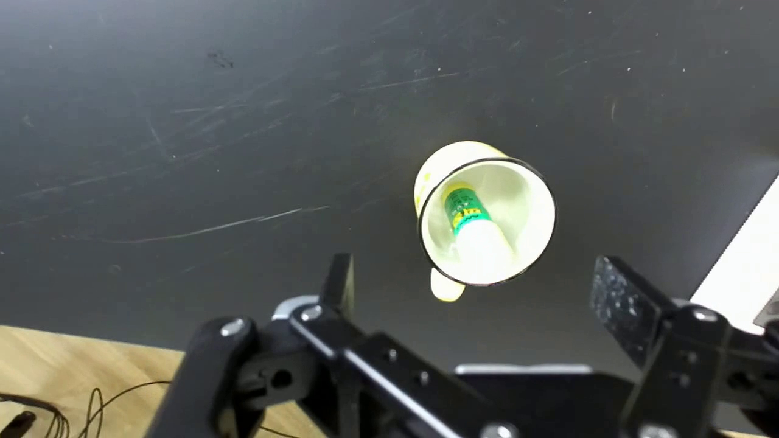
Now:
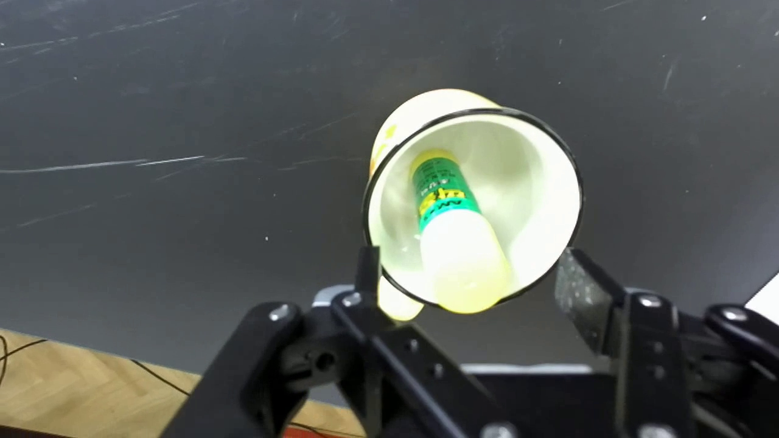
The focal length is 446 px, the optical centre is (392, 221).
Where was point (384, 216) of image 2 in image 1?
[431, 233]
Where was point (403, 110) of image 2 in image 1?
[432, 160]
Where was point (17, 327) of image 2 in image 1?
[178, 346]
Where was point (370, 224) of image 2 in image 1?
[424, 240]
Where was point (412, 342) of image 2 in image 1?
on the gripper
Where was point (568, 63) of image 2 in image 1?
[541, 112]
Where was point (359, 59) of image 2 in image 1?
[398, 131]
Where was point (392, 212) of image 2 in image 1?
[435, 230]
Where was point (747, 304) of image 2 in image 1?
[716, 266]
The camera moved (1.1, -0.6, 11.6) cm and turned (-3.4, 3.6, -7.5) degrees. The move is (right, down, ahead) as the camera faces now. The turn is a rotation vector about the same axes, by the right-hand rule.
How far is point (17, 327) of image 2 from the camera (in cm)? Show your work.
In image 1: (178, 346)
Lens distortion: small
Without the rotation = (178, 346) rotated by (3.4, -3.6, 7.5) degrees = (132, 290)
Shift in x = 132 - 17 = 115 px
Pixels from centre = 132 - 392 = -260 px
Depth = (focal length * move right - pixels from centre * move ahead) / shift = (446 * 1.1 - (-260) * 11.6) / 115 = (490.6 - (-3016)) / 115 = 3506.6 / 115 = 30.5 cm
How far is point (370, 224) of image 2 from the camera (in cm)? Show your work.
In image 1: (424, 240)
Lens distortion: small
Without the rotation = (424, 240) rotated by (3.4, -3.6, 7.5) degrees = (395, 216)
Shift in x = 395 - 370 = 25 px
Pixels from centre = 395 - 392 = 3 px
Depth = (focal length * move right - pixels from centre * move ahead) / shift = (446 * 1.1 - 3 * 11.6) / 25 = (490.6 - 34.8) / 25 = 455.8 / 25 = 18.2 cm
